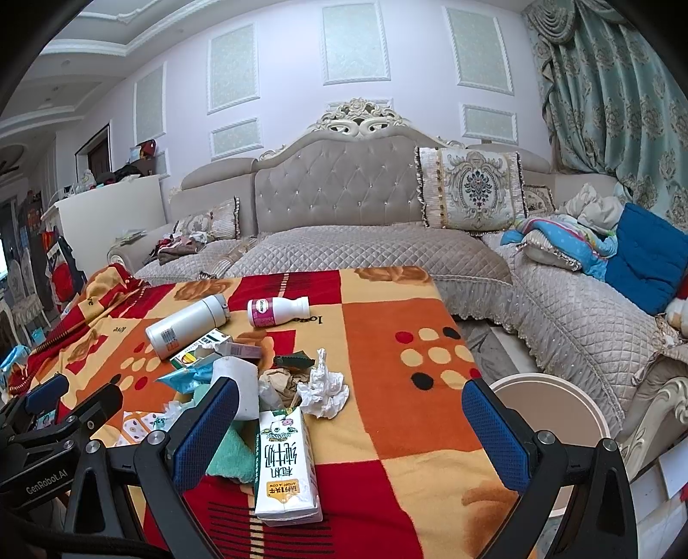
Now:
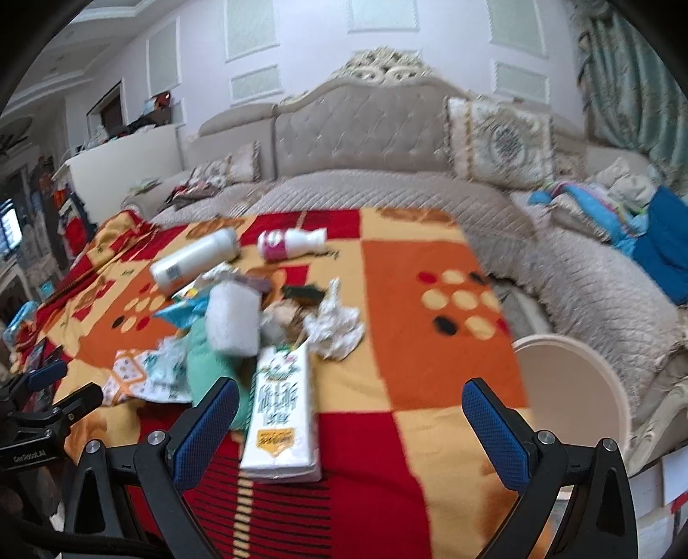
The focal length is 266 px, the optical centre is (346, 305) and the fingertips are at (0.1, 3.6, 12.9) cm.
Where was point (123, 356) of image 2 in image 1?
[131, 417]
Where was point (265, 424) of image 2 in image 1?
[272, 477]
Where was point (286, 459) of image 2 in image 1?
[294, 504]
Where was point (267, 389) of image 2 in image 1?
[270, 448]
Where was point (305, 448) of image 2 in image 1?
[309, 495]
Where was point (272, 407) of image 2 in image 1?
[277, 463]
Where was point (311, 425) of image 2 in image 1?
[311, 476]
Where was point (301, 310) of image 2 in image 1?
[292, 377]
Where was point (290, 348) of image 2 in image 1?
[286, 411]
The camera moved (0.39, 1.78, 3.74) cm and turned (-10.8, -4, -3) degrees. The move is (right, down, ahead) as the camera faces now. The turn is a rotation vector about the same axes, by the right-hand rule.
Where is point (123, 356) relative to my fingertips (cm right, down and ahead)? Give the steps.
Match in image 1: (131, 417)
Lens distortion: too large to triangulate
Depth ≈ 20.4 cm
Right of the camera ≈ -23.6 cm
Down from the camera ≈ 5.4 cm
From the fingertips = (right, down, depth) - fingertips = (-23.6, 5.4, 20.4) - (0.1, 3.6, 12.9) = (-23.7, 1.8, 7.5) cm
If I closed now, would that point be between the fingertips? no
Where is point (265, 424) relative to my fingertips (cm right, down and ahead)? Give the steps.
Match in image 1: (272, 477)
Lens distortion: too large to triangulate
Depth ≈ 16.7 cm
Right of the camera ≈ -5.7 cm
Down from the camera ≈ 8.3 cm
From the fingertips = (right, down, depth) - fingertips = (-5.7, 8.3, 16.7) - (0.1, 3.6, 12.9) = (-5.8, 4.7, 3.8) cm
If I closed now, would that point be between the fingertips? no
